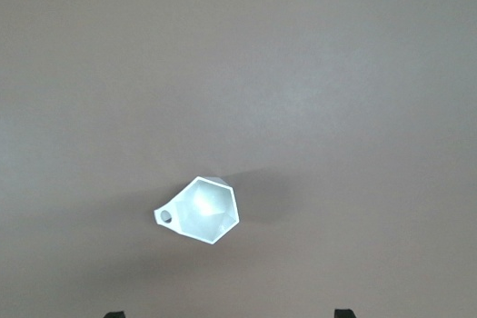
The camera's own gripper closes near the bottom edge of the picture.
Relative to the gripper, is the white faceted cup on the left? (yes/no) Yes
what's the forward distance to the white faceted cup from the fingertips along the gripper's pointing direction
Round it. 14 in
